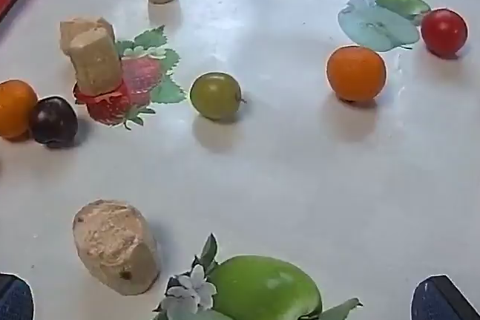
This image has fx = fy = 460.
[request] To sit in the horizontal centre of the image, should the beige chunk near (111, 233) move right or left?
[reply] right
[request] Does the width of the beige chunk exceed 0.7 inches? Yes or no?
[reply] yes
